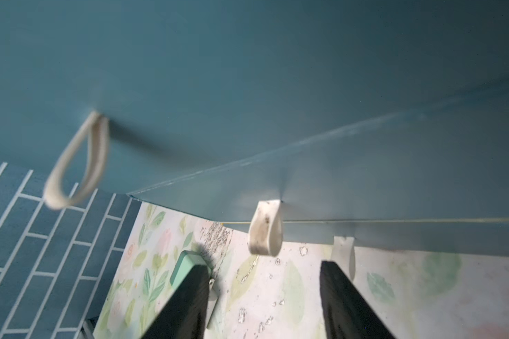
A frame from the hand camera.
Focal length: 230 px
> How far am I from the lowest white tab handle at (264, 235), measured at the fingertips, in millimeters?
12 millimeters.
